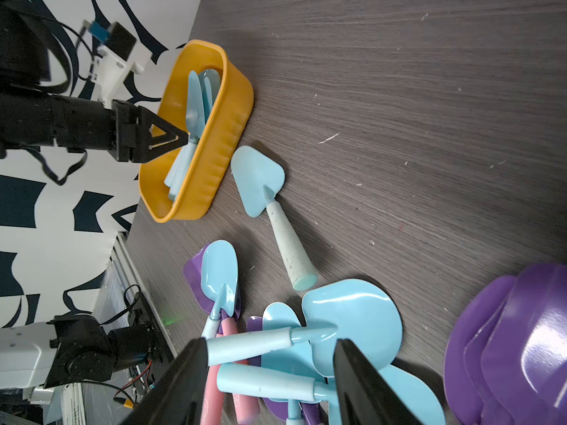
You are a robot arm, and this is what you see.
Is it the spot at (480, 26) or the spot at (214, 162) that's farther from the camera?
the spot at (214, 162)
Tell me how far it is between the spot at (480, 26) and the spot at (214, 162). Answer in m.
0.294 metres
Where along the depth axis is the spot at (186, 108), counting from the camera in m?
0.392 metres
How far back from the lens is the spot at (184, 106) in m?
0.403 metres
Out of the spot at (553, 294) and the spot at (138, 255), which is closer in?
the spot at (553, 294)
